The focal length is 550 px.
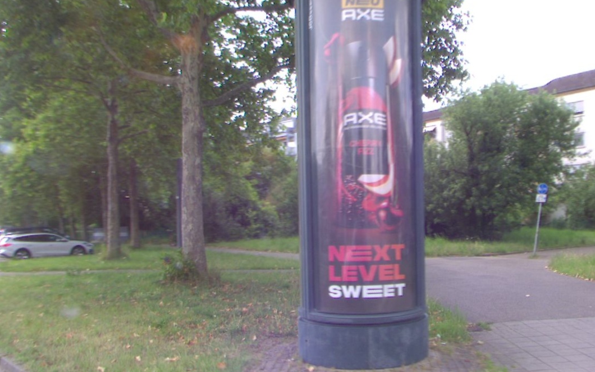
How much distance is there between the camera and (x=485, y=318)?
9.04 m

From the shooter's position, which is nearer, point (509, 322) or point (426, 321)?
point (426, 321)

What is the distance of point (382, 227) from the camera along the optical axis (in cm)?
575

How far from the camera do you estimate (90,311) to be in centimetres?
954

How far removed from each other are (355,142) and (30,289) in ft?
33.0

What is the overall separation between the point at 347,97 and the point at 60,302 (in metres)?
7.50

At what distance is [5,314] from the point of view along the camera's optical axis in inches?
379

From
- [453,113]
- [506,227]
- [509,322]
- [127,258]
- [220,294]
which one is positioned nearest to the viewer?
[509,322]

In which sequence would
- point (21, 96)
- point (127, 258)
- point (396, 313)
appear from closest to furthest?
point (396, 313)
point (21, 96)
point (127, 258)

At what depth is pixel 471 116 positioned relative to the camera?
2590cm

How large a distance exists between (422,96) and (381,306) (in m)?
2.27

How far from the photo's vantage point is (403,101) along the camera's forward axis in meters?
5.98

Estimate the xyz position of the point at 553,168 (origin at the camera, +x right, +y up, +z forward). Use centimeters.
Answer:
(1302, 89, 2709)

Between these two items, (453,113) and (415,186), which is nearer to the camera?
(415,186)

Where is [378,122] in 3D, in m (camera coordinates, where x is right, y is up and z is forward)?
(0.86, 0.64, 5.79)

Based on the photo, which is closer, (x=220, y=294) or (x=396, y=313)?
(x=396, y=313)

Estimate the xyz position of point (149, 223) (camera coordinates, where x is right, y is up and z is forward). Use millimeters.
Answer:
(-15794, -3938, 60808)

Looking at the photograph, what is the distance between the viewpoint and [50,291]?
1227 cm

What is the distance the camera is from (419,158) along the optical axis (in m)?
6.07

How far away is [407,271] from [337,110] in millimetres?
1795

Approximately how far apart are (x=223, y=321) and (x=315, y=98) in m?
3.90

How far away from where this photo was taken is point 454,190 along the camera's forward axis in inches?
1121

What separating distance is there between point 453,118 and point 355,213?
21765mm
